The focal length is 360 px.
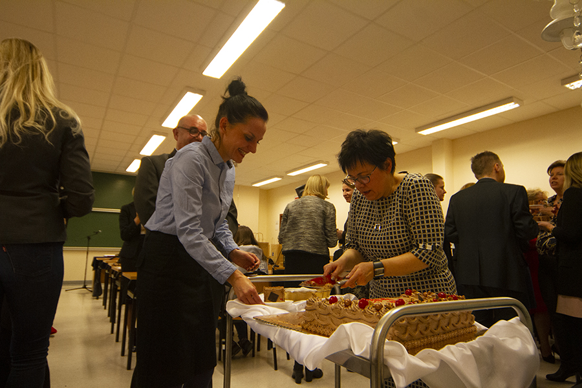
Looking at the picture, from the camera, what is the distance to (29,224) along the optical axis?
1.22 m

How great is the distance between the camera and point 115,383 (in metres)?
2.52

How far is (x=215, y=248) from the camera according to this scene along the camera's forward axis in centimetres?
123

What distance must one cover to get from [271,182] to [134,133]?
5.07 meters

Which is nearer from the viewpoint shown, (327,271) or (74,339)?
(327,271)

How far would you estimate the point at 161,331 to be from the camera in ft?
4.00

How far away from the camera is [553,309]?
8.66ft

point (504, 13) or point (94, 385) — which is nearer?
point (94, 385)

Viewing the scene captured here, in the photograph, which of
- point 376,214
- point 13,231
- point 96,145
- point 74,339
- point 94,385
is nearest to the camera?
point 13,231

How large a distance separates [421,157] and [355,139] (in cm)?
656

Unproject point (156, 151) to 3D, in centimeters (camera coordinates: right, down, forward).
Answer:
(-292, -92, 784)

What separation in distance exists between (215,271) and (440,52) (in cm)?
363

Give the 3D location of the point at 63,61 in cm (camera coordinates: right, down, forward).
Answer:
(-254, -149, 405)

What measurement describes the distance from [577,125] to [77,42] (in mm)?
6528

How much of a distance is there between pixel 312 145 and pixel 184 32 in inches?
160

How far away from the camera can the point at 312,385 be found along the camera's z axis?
254 cm

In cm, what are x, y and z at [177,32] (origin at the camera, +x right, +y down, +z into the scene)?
(-109, -154, 347)

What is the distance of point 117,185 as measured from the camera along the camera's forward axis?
33.5 ft

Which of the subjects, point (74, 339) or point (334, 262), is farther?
point (74, 339)

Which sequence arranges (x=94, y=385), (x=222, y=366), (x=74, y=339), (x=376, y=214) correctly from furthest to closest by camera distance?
(x=74, y=339) > (x=222, y=366) > (x=94, y=385) > (x=376, y=214)

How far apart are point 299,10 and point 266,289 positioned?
95.9 inches

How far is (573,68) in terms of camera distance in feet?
13.9

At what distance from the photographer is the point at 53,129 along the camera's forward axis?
4.41 feet
